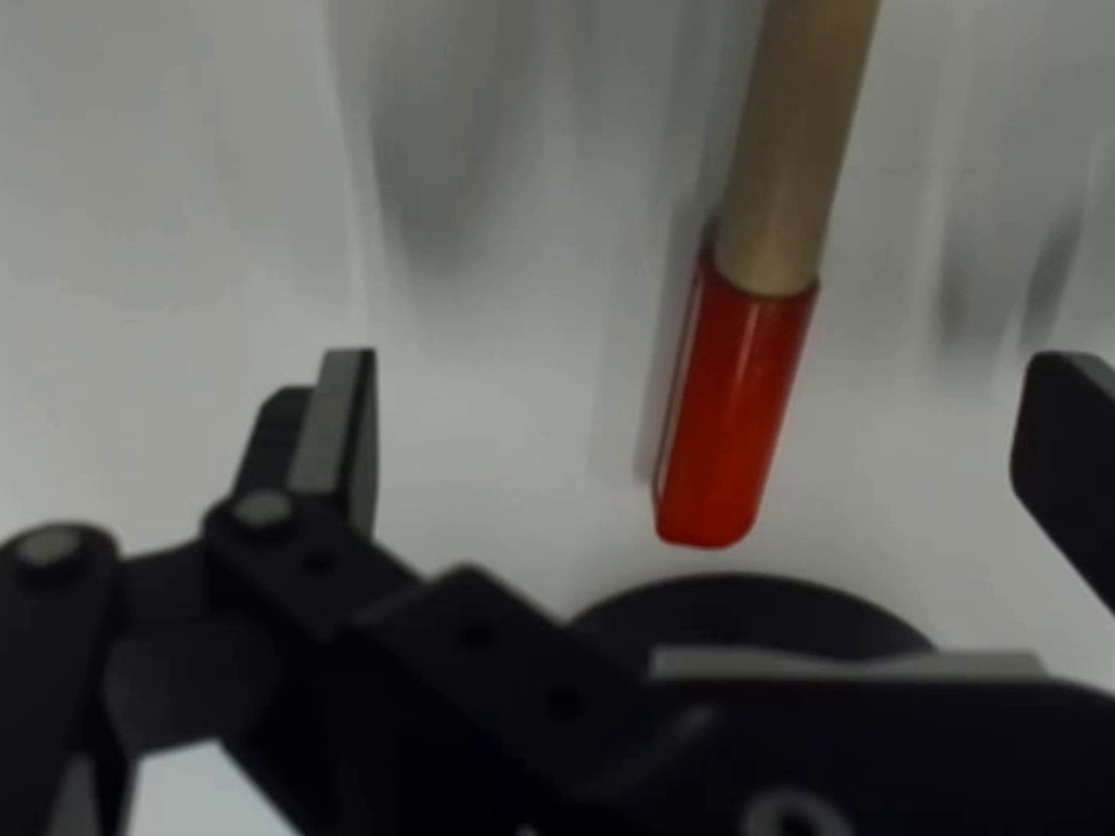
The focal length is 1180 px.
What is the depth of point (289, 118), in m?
0.17
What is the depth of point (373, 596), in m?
0.10
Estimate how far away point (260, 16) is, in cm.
16.5
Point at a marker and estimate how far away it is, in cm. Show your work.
Location: (812, 44)
Opposite edges: (747, 93), (852, 119)
Size in the image = sqrt((852 - 747)**2 + (119 - 93)**2) = 108 px
True size ~ 1.3 cm
Depth = focal length * true size / size in the image = 1180 * 1.3 / 108 = 14.2 cm
